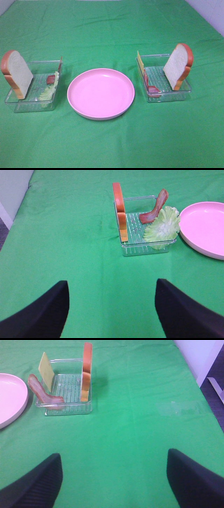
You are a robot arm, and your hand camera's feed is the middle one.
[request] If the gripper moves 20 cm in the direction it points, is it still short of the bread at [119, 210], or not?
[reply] yes
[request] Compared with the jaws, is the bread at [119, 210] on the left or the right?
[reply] right
